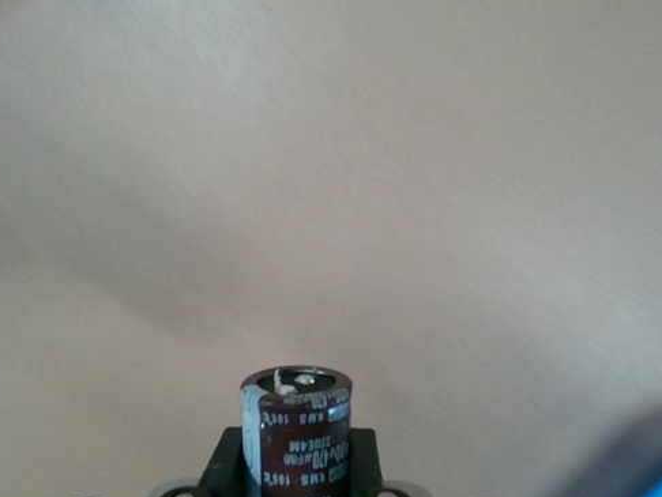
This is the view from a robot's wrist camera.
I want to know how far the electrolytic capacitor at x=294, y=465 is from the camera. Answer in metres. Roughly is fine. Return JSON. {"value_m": 0.13}
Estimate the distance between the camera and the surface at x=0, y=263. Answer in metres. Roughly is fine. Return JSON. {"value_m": 0.25}
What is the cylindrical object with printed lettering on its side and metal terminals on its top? It is an electrolytic capacitor.
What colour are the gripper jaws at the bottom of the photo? The gripper jaws are black.
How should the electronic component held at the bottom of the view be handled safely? It should be handled by its sleeved body without touching the metal terminals, as it may hold an electrical charge.
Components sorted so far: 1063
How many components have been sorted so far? 1063 components
